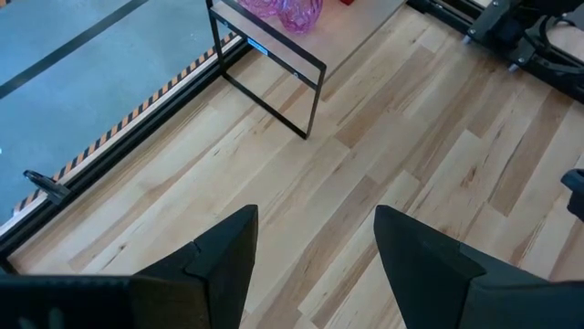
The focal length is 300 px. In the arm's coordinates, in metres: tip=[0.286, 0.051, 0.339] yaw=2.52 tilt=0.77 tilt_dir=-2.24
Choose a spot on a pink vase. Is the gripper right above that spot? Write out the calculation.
Pink vase: pixel (298, 14)
Going straight down, the gripper lands at: (290, 279)
Gap right in the image: about 0.002 m
Gap up in the image: about 0.308 m
Image right, in the arm's axes = (cos(yaw), sin(yaw)) = (cos(2.52), sin(2.52)) = (-0.813, 0.582)
Image up, in the arm's axes = (-sin(yaw), cos(yaw)) = (-0.582, -0.813)
Move = gap right * image right + gap up * image up = 0.002 * (-0.813, 0.582) + 0.308 * (-0.582, -0.813) = (-0.181, -0.249) m
New position = tip + move = (0.286, 0.051) + (-0.181, -0.249) = (0.105, -0.198) m
Length of the move = sqrt((-0.181)^2 + (-0.249)^2) = 0.308 m
Lined up (within 0.02 m)? 0.308 >= 0.02, so no
